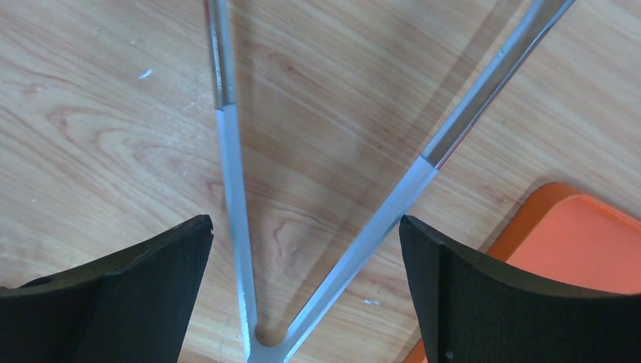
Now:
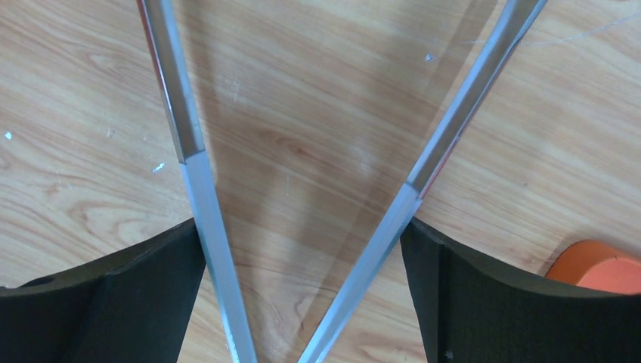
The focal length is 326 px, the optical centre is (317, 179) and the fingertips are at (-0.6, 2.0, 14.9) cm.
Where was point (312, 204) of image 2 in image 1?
[294, 123]
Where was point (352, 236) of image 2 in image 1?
[338, 163]
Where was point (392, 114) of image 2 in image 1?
[383, 38]
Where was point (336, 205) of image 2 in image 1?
[320, 127]
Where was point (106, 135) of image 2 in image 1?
[91, 34]
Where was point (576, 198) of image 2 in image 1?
[550, 140]
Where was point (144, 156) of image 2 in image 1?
[131, 61]
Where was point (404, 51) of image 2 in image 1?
out of view
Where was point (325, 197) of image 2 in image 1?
[306, 116]
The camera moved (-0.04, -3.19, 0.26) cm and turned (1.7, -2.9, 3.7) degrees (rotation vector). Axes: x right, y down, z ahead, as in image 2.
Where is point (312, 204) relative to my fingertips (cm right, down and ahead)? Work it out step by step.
Match in image 1: (294, 123)
Lens distortion: small
Without the rotation = (294, 123) rotated by (-1.7, 2.9, -3.7) degrees = (307, 134)
Parallax in y = 134 - 204 = -70 px
Pixels from centre = 134 - 179 = -45 px
Depth = (focal length * move down - pixels from centre * move ahead) / parallax = (326 * (-3.19) - (-45) * 0.26) / (-70) = (-1039.94 - (-11.7)) / (-70) = -1028.24 / (-70) = 14.7 cm
Right of the camera = (x - centre x) * depth / focal length = (312 - 317) * 14.7 / 326 = -0.2 cm
Down from the camera = (y - centre y) * depth / focal length = (204 - 179) * 14.7 / 326 = 1.1 cm
Offset = (right, down, depth) - fingertips = (-0.2, 1.1, 14.7) - (-0.6, 2.0, 14.9) = (0.4, -0.9, -0.2) cm
Between the fingers? maybe
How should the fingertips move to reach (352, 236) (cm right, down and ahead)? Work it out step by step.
Match in image 1: (338, 163)
Lens distortion: small
Without the rotation = (338, 163) rotated by (-1.7, 2.9, -3.7) degrees = (354, 171)
Parallax in y = 171 - 236 = -65 px
Pixels from centre = 171 - 179 = -8 px
Depth = (focal length * move down - pixels from centre * move ahead) / parallax = (326 * (-3.19) - (-8) * 0.26) / (-65) = (-1039.94 - (-2.08)) / (-65) = -1037.86 / (-65) = 16.0 cm
Right of the camera = (x - centre x) * depth / focal length = (352 - 317) * 16.0 / 326 = 1.7 cm
Down from the camera = (y - centre y) * depth / focal length = (236 - 179) * 16.0 / 326 = 2.8 cm
Offset = (right, down, depth) - fingertips = (1.7, 2.8, 16.0) - (-0.6, 2.0, 14.9) = (2.3, 0.8, 1.1) cm
Between the fingers? maybe
